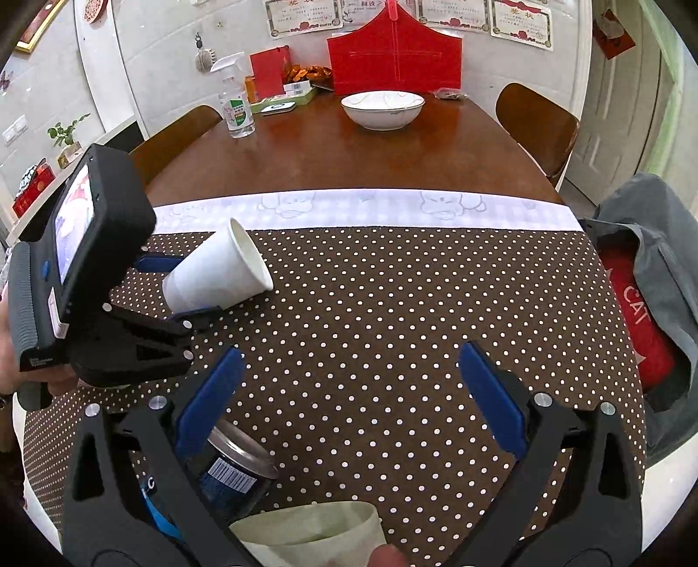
[INFO] the dark can near <238, 471> depth value (centimetres): 10
[INFO] excess range of the surface at <333, 263> relative to the surface at <500, 414> (centimetres): 19
[INFO] farther object (the surface at <364, 82> | the surface at <325, 308>): surface at <364, 82>
[INFO] Euclidean distance the dark can near <238, 471> to the surface at <381, 425> (centimetres): 10
[INFO] estimated 3D distance, the surface at <454, 477> to the surface at <240, 455> (centimetres): 13
[INFO] the surface at <454, 477> camera range (centimetres): 13
